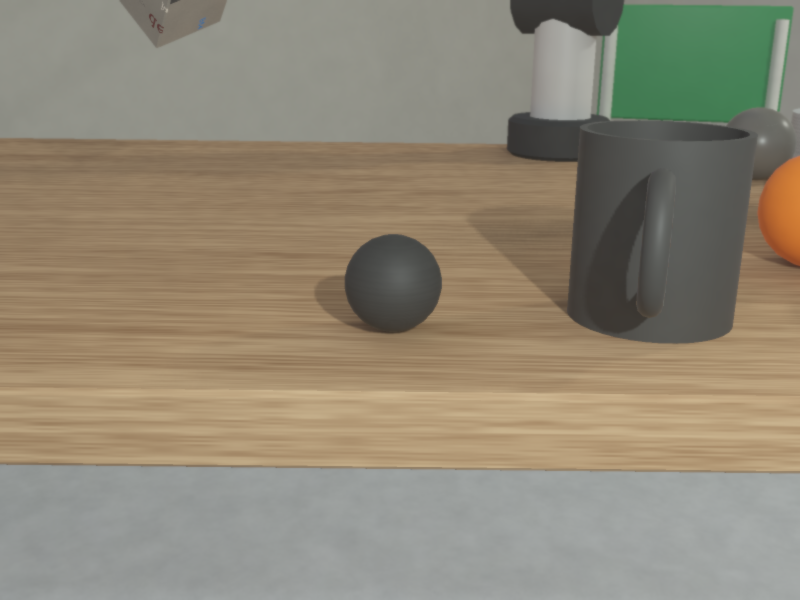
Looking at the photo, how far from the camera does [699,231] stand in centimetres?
35.0

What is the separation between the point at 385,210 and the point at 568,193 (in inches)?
5.85

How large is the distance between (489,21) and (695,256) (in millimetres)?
4255

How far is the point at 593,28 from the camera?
773mm

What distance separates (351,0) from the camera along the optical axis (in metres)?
4.00

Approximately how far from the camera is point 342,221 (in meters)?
0.57

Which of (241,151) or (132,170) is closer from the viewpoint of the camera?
(132,170)

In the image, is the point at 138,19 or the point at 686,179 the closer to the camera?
the point at 686,179

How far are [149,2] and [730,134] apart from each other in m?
0.26

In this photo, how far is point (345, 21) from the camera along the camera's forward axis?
13.155 ft

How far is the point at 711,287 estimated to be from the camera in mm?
360

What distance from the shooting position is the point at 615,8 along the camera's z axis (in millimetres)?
795

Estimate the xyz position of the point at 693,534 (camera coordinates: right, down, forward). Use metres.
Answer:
(0.491, 0.393, 1.519)

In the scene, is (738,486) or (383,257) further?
(738,486)

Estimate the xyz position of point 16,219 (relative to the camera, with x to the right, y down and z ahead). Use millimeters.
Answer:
(-237, -50, 561)

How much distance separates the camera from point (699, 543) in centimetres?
149.3

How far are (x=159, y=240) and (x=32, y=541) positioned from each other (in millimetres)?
1147
